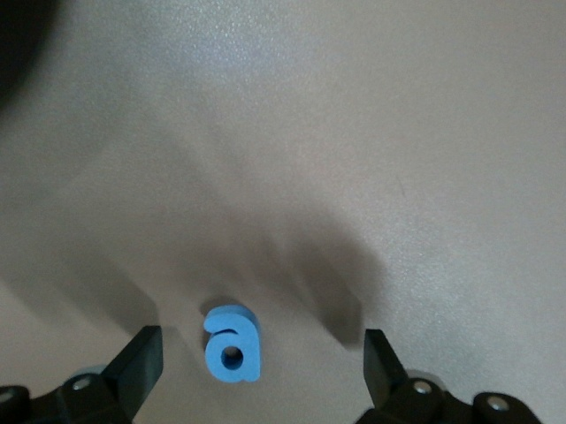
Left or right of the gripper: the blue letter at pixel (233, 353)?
left
